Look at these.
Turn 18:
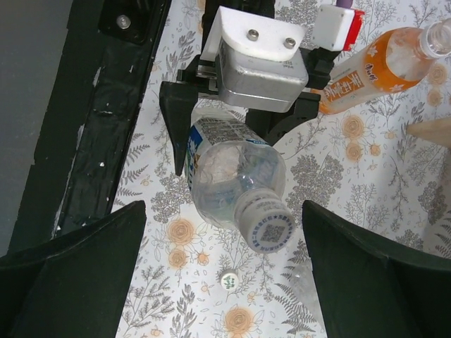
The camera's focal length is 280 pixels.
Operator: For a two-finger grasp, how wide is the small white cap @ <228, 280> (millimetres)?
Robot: 28 millimeters
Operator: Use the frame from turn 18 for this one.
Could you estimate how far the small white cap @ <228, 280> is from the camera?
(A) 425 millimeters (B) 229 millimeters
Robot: A
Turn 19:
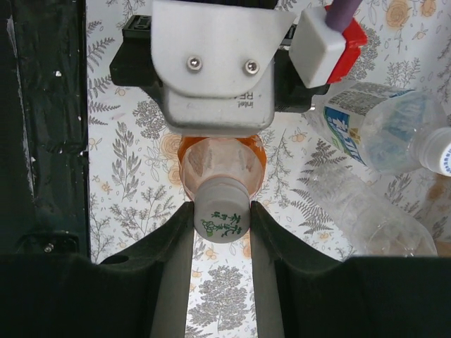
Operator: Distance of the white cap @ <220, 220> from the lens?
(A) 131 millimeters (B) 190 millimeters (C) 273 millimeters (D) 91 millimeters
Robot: A
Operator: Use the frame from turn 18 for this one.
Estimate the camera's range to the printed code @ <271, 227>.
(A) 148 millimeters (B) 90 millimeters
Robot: A
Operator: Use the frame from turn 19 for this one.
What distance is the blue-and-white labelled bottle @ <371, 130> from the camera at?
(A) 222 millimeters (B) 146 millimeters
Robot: A
